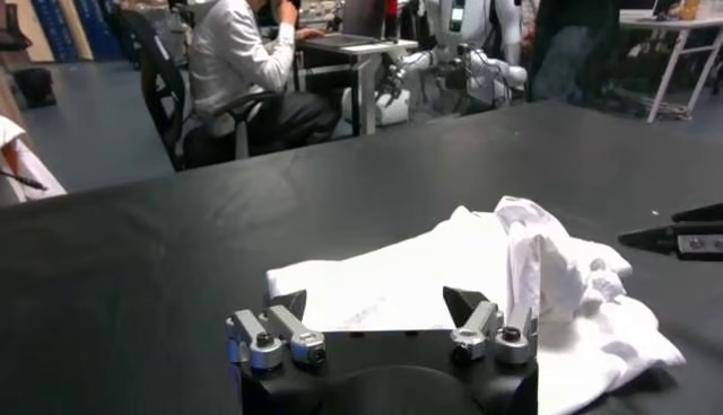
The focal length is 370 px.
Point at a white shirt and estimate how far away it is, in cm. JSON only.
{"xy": [240, 67], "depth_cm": 140.7}
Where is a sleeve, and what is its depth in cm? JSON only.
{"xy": [264, 65], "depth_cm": 140.2}
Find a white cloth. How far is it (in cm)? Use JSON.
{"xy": [558, 275], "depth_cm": 26.6}
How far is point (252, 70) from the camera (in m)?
1.403
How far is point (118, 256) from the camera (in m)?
0.398
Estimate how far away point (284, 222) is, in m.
0.445
